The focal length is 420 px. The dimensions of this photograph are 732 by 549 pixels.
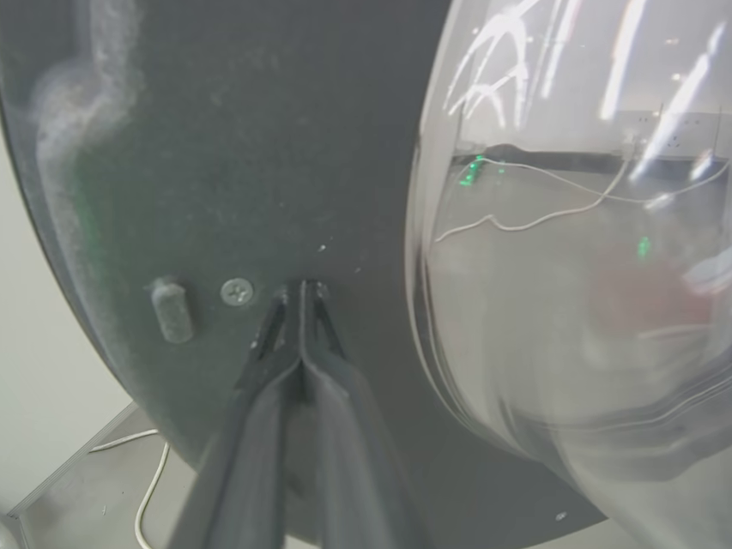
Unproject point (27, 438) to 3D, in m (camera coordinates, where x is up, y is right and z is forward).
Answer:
(-0.219, -0.446, 0.502)

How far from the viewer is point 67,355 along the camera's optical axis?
19.84 inches

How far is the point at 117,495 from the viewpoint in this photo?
0.603 meters

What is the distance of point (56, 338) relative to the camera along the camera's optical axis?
1.590ft

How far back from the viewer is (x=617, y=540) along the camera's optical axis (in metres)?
0.489

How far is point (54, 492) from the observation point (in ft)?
2.034

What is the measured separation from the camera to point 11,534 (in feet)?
1.598

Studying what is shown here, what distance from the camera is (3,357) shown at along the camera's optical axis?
44.5 cm

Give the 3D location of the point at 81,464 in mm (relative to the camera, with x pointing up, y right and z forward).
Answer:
(-322, -477, 656)

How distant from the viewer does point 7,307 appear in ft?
1.407
